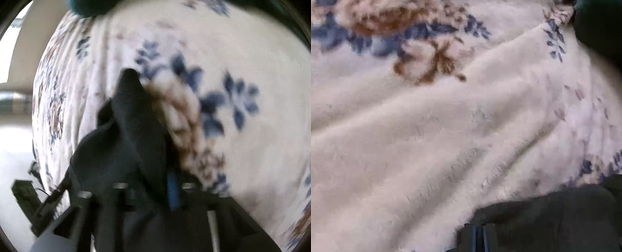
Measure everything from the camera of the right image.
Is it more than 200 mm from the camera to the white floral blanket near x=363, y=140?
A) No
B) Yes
A) No
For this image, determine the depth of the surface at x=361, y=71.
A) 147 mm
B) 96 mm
A) 147 mm
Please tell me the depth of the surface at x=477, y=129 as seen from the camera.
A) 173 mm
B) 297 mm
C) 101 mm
A) 173 mm
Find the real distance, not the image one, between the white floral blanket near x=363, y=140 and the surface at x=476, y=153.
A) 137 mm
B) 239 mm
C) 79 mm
C) 79 mm
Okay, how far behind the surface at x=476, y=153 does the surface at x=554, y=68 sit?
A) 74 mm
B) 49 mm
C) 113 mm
C) 113 mm
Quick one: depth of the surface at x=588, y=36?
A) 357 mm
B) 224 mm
A) 357 mm
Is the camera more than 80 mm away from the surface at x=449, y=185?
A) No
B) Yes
B) Yes
